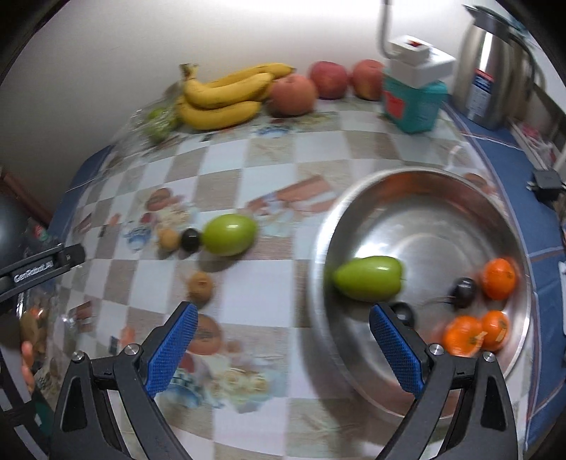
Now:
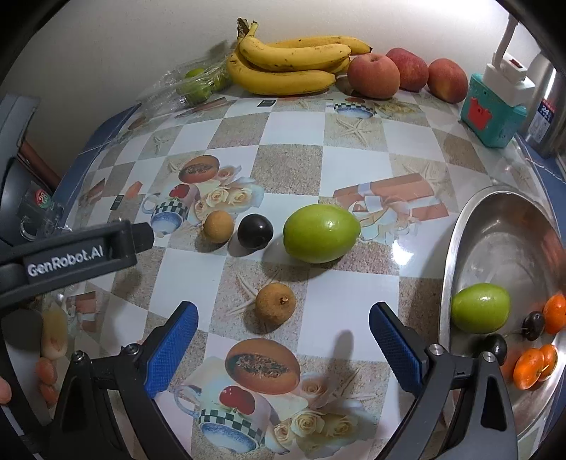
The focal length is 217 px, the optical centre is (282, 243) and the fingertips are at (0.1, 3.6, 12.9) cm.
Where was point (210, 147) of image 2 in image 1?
[166, 181]
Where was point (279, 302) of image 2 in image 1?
[198, 283]
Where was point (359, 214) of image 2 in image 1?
[263, 217]
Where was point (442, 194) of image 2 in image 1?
[340, 188]
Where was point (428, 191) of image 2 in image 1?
[325, 188]
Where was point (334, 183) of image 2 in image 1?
[248, 196]
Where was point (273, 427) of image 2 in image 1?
[209, 383]
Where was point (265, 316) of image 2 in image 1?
[193, 295]
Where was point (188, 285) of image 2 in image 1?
[152, 284]
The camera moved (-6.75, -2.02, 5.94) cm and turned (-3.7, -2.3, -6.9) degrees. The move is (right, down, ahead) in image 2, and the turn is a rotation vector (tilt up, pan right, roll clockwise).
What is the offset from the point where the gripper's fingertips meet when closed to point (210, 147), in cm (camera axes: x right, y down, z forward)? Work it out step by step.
In image 1: (166, 181)
Lens distortion: too large to triangulate
Estimated depth ≈ 22.8 cm
Right of the camera ≈ -8.4 cm
Down from the camera ≈ -11.3 cm
From the fingertips = (right, down, depth) − fingertips = (-8.4, -11.3, 22.8) − (0.1, 3.6, 12.9) = (-8.5, -14.9, 9.9) cm
Would the fingertips close on that exact spot? no
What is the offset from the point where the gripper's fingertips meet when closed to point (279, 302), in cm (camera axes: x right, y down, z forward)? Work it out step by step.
In image 1: (198, 283)
Lens distortion: too large to triangulate
Estimated depth ≈ 12.7 cm
Right of the camera = (x − centre x) × depth ÷ focal length = (279 − 282) × 12.7 ÷ 217 = -0.2 cm
Down from the camera = (y − centre y) × depth ÷ focal length = (302 − 243) × 12.7 ÷ 217 = 3.5 cm
From the fingertips = (right, down, depth) − fingertips = (-0.2, 3.5, 12.7) − (0.1, 3.6, 12.9) = (-0.3, -0.1, -0.2) cm
Would the fingertips close on that exact spot? yes
